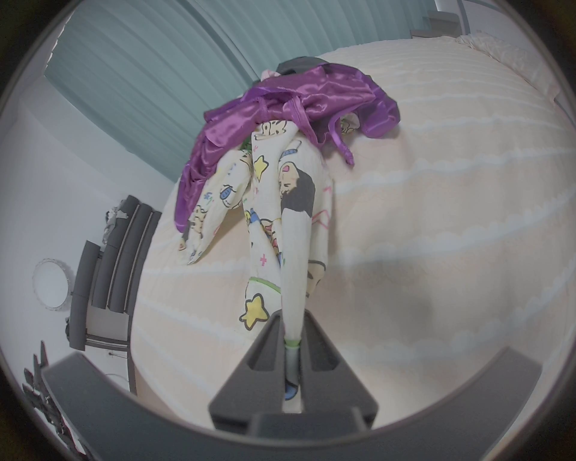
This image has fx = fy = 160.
> Need depth of point (220, 128) from the camera.
about 17.5 cm
> Quick one: depth of point (420, 239)?
about 9.5 cm
> What's the distance to point (183, 261) from the camera position?
about 23.0 cm
> How far is point (175, 179) to point (212, 100)?
about 118.2 cm
> How far away from the viewer does point (199, 194) sit?
about 22.3 cm
> At what distance from the camera does point (212, 100) appear?
about 100.2 cm
> I'd like to know the distance between point (220, 128) and point (420, 239).
about 25.0 cm
